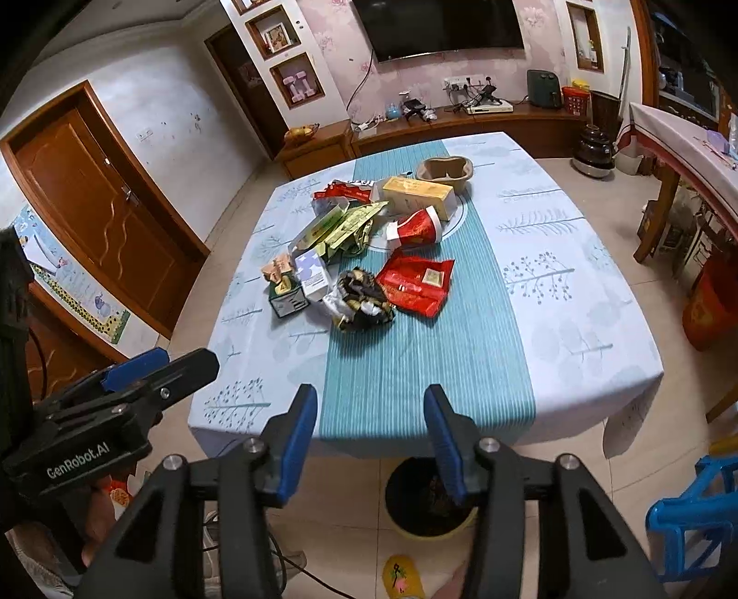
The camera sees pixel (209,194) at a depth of 2.20 m.
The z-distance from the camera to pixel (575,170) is 1.36 m.
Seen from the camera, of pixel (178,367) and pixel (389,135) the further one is pixel (389,135).
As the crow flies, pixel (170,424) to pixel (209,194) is 2.08 m.
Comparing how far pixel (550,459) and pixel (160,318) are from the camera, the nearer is pixel (550,459).
